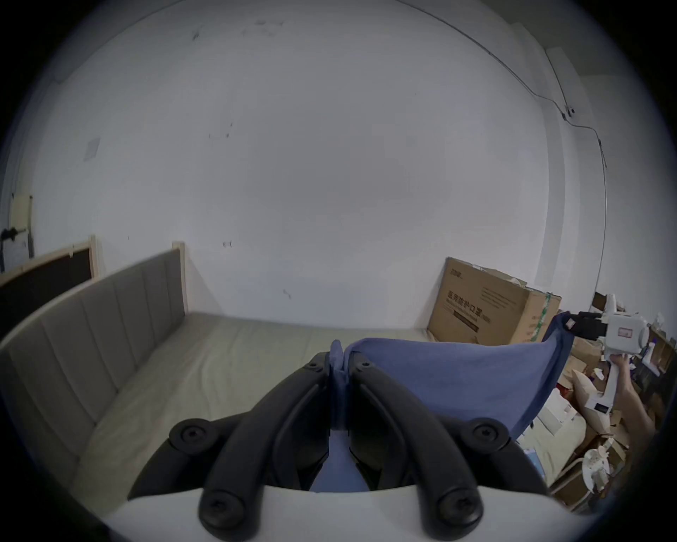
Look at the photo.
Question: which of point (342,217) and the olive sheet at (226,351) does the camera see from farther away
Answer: point (342,217)

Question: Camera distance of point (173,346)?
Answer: 62.3cm

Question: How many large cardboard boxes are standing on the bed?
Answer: There is one large cardboard box on the bed.

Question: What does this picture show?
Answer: A black gripper holds one end of a blue cloth over a bed, while another gripper on the right holds the other end.

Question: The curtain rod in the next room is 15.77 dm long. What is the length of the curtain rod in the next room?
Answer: 15.77 dm

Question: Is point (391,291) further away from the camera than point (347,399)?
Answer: yes

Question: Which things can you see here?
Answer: There's a bed with a headboard, a blue cloth, a cardboard box, two grippers, a white wall with a cable, and a cluttered area on the right.

